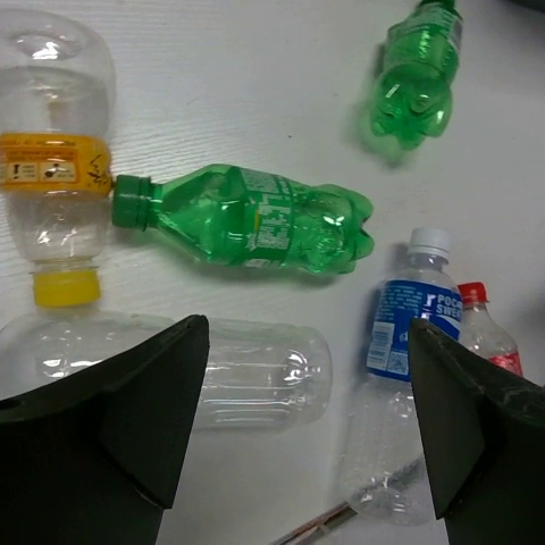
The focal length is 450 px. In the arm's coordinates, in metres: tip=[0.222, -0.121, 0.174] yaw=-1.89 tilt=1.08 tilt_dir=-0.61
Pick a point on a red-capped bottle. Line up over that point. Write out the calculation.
Red-capped bottle: pixel (483, 335)
Where the gripper would land: (199, 328)
Gap right in the picture ≈ 0.223 m
Gap up in the picture ≈ -0.004 m
Picture right, in the arm's axes = (cos(yaw), sin(yaw)) = (cos(-1.89), sin(-1.89)) = (-0.314, -0.949)
Picture up, in the arm's axes = (-sin(yaw), cos(yaw)) = (0.949, -0.314)
Move = gap right × picture right + gap up × picture up = 0.223 × (-0.314, -0.949) + (-0.004) × (0.949, -0.314) = (-0.074, -0.210) m
Target = tip + move = (0.222, -0.121) + (-0.074, -0.210) = (0.148, -0.331) m
Distance to move = √((-0.074)² + (-0.210)²) = 0.223 m
Lined up already (within 0.02 m)? 0.223 ≥ 0.02, so no
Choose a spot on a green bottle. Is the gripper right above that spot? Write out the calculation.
Green bottle: pixel (233, 215)
Where the gripper would land: (199, 328)
Gap right in the picture ≈ 0.004 m
Gap up in the picture ≈ 0.064 m
Picture right, in the arm's axes = (cos(yaw), sin(yaw)) = (cos(-1.89), sin(-1.89)) = (-0.314, -0.949)
Picture up, in the arm's axes = (-sin(yaw), cos(yaw)) = (0.949, -0.314)
Move = gap right × picture right + gap up × picture up = 0.004 × (-0.314, -0.949) + 0.064 × (0.949, -0.314) = (0.059, -0.024) m
Target = tip + move = (0.222, -0.121) + (0.059, -0.024) = (0.281, -0.145) m
Distance to move = √(0.059² + (-0.024)²) = 0.064 m
Lined up (within 0.02 m)? 0.064 ≥ 0.02, so no
